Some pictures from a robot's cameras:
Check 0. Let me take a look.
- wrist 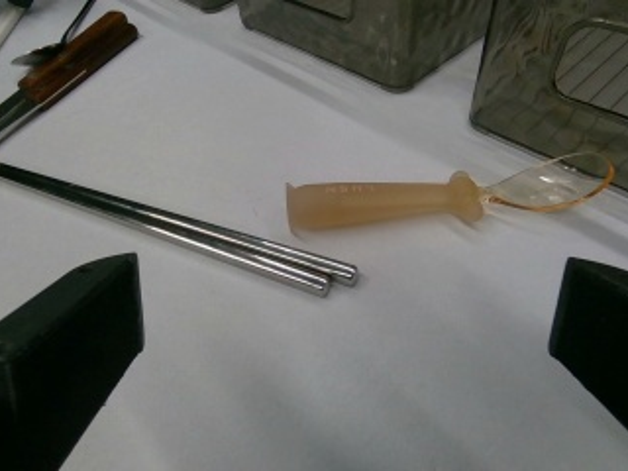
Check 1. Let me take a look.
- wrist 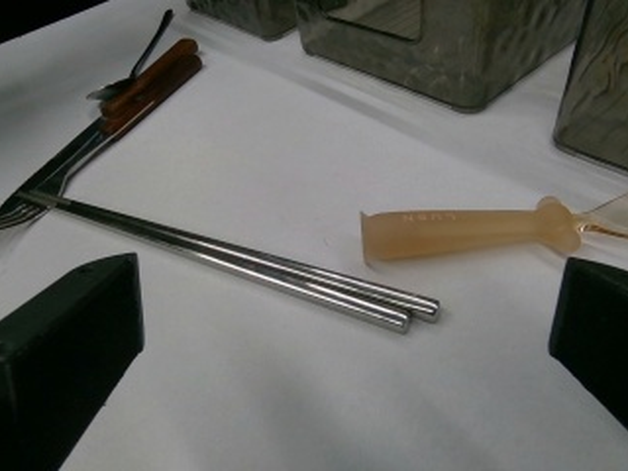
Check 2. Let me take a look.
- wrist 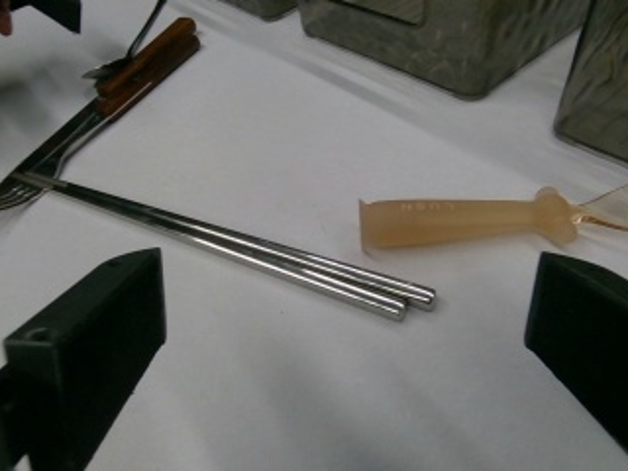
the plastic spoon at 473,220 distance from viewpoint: 165 millimetres
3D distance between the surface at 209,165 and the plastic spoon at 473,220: 137 millimetres
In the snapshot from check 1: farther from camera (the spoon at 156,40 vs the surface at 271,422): the spoon at 156,40
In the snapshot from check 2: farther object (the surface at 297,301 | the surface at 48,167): the surface at 48,167
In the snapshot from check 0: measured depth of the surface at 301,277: 166 millimetres
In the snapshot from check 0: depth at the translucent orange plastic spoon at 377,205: 176 millimetres
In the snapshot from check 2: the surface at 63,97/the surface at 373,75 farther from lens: the surface at 63,97
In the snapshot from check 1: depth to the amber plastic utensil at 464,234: 164 millimetres
